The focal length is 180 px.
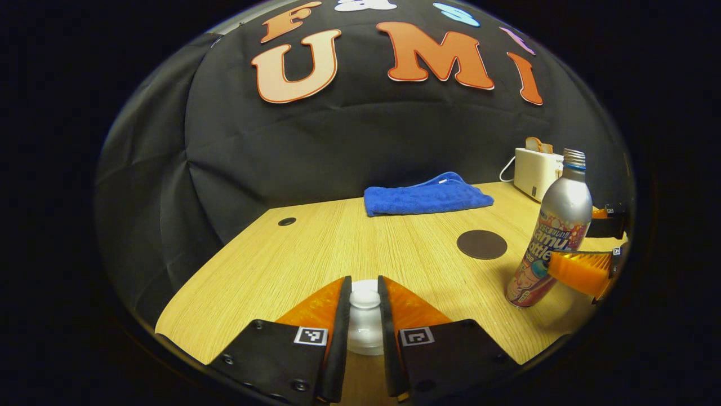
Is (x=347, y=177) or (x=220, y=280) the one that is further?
(x=347, y=177)

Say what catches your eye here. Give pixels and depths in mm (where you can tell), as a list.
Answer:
- bottle (552, 237)
- dark round coaster (481, 243): 256 mm
- folded blue towel (425, 194): 466 mm
- wooden table (338, 242): 363 mm
- white teacup lid (364, 332): 81 mm

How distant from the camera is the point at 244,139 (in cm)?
46.2

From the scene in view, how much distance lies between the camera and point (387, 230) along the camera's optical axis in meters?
0.380

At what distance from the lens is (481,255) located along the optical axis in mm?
230

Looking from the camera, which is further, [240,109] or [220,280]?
[240,109]

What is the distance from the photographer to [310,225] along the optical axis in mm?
461

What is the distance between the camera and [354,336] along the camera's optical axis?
0.258 ft

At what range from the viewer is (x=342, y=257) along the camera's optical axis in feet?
1.010

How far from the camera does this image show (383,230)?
0.386 m

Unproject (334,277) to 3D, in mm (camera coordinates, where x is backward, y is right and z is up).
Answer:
(-254, -40, -124)

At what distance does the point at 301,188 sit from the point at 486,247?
55.5 centimetres

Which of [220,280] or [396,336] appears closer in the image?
[396,336]

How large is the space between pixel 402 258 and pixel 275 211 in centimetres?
50.1

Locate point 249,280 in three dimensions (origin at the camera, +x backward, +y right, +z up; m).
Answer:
(-0.245, -0.194, -0.147)

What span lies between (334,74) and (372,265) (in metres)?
0.551

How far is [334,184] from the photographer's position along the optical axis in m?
0.578

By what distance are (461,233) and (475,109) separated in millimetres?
442
